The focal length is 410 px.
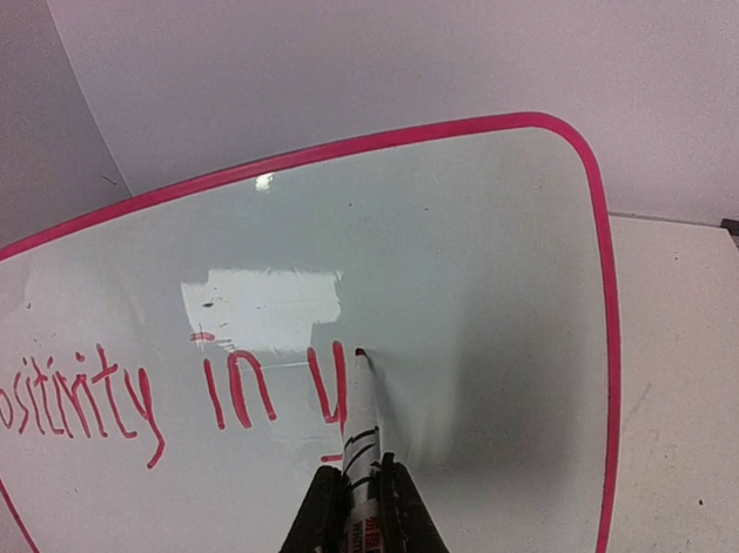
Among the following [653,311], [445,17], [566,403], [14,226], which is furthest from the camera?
[14,226]

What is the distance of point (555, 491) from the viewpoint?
134 millimetres

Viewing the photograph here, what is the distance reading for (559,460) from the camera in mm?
133

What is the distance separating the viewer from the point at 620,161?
44.1 centimetres

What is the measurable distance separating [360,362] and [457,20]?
0.43 metres

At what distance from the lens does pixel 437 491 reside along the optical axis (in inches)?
5.45

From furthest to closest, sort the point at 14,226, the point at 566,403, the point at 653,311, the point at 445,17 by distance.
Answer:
the point at 14,226 > the point at 445,17 > the point at 653,311 > the point at 566,403

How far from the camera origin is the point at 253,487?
0.477 ft

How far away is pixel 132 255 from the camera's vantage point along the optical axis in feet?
0.45

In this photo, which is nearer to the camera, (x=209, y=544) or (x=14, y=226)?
(x=209, y=544)

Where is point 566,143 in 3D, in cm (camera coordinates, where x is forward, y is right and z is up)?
(12.2, 6.8, 4.5)

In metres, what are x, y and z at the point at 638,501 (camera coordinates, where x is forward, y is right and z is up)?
(0.219, 0.198, -0.164)

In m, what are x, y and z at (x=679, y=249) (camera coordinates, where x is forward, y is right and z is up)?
(0.393, 0.377, 0.033)

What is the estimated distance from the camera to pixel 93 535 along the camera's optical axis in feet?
0.51

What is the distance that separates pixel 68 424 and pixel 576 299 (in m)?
0.23

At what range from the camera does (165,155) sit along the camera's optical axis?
70.9 centimetres

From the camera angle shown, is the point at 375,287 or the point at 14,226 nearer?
the point at 375,287

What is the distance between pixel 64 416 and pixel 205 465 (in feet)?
0.26

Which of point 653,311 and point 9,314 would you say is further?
point 653,311

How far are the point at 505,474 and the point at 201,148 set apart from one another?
2.328ft

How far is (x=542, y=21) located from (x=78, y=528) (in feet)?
1.95

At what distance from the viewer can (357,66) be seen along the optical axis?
48.1cm

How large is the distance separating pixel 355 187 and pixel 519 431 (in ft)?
0.34
